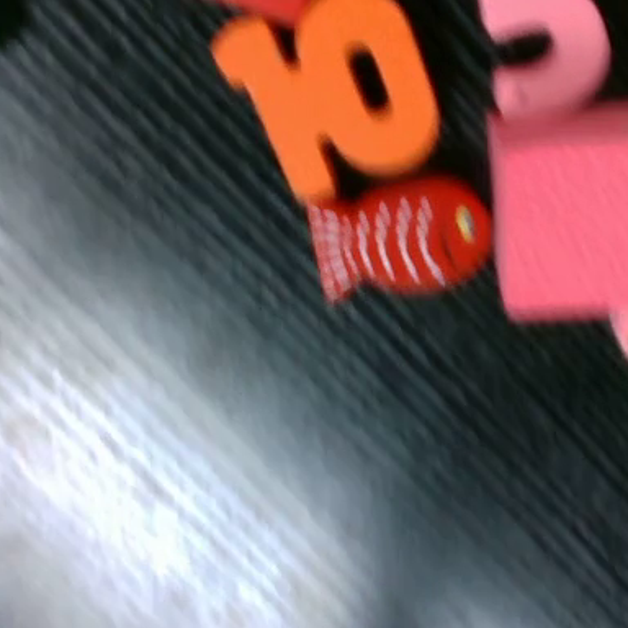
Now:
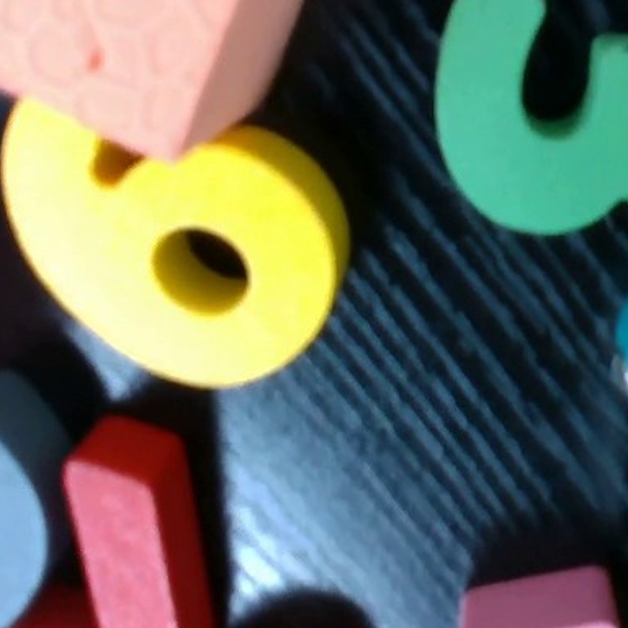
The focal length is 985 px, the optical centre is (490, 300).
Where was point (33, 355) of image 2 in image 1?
out of view
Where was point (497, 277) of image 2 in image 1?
out of view
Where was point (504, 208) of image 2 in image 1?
out of view
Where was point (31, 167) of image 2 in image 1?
out of view
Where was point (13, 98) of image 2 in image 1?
out of view
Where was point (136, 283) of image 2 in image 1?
out of view
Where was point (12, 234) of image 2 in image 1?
out of view
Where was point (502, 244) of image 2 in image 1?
out of view
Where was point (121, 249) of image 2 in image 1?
out of view
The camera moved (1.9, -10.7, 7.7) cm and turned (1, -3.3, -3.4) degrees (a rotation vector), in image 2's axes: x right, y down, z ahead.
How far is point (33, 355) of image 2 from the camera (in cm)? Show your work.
In image 1: out of view, so can't triangulate
Estimated depth ≈ 11.2 cm
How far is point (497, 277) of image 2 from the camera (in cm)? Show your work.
In image 1: out of view, so can't triangulate
Estimated depth ≈ 10.9 cm
